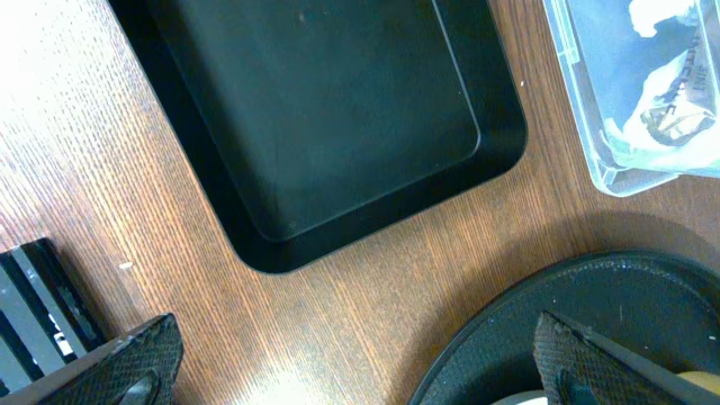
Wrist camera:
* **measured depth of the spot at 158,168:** 0.225 m
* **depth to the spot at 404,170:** 0.253 m
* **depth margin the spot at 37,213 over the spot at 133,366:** 0.140 m
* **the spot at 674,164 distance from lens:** 0.250 m
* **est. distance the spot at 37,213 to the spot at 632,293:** 0.432 m
